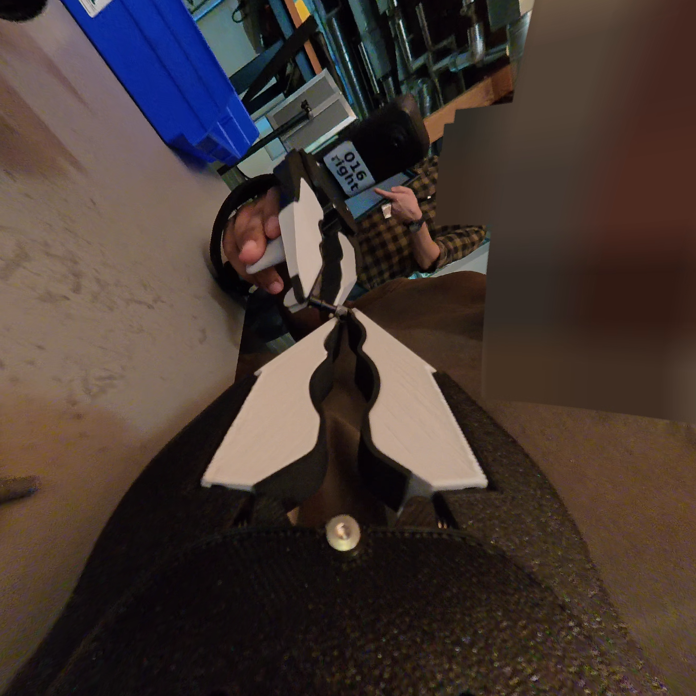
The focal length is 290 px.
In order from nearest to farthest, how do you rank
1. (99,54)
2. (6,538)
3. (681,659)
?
(6,538) → (681,659) → (99,54)

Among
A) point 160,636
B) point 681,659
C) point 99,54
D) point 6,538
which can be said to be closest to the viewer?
point 160,636

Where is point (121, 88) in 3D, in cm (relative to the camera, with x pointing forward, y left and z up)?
(31.6, 24.5, 28.0)

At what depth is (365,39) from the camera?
4034mm

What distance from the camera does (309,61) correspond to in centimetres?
130.0

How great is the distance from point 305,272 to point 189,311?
0.098 meters

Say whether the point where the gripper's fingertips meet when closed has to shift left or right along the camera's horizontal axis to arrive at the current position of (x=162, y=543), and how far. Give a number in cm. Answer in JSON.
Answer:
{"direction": "left", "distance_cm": 3.4}

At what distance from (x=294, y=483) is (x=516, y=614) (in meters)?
0.045

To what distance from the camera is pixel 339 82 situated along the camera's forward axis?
1.237 m

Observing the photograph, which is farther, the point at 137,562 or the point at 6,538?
the point at 6,538

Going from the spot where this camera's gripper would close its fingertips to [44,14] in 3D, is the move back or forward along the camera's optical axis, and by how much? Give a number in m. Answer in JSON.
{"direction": "forward", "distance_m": 0.088}

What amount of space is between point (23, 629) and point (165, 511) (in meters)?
0.049

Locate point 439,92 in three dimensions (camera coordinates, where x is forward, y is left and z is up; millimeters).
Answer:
(3304, -1040, 2890)

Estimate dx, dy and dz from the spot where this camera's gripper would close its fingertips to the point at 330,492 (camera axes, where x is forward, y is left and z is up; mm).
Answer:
(17, 10, -99)

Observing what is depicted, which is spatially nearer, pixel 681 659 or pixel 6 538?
pixel 6 538

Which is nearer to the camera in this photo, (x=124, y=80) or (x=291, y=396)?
(x=291, y=396)

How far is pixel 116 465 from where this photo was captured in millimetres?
105

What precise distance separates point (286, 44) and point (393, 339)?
5.512ft

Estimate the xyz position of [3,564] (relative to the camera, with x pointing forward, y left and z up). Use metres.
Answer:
(0.069, 0.082, -0.051)

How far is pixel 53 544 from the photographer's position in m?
0.079

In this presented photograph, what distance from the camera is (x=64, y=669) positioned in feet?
0.130

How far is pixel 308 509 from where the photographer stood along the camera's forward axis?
0.163m

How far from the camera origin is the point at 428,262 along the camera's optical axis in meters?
1.050

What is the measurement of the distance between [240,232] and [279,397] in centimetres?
18.1

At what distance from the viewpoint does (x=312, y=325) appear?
316 mm

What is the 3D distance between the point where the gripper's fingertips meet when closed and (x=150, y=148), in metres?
0.311

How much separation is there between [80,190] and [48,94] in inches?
3.34
